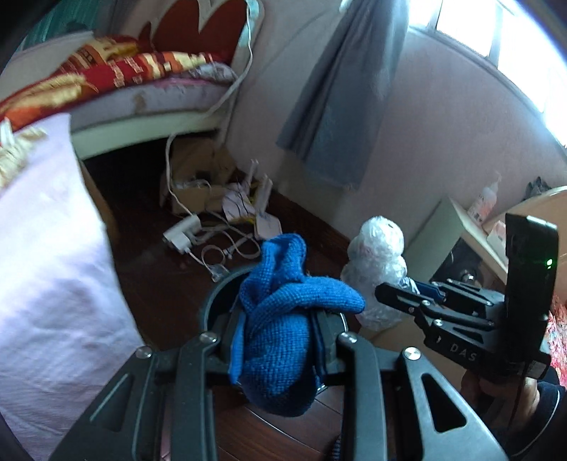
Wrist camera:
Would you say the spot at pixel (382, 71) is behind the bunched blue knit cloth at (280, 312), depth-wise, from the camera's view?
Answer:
Yes.
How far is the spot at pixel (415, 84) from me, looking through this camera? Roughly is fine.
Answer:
Approx. 44 cm.
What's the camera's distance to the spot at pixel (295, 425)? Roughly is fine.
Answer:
Approx. 37 cm.
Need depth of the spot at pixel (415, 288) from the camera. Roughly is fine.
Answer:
Approx. 16 cm.
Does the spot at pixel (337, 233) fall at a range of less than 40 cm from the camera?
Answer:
No.
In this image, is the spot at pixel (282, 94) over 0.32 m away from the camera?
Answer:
Yes.
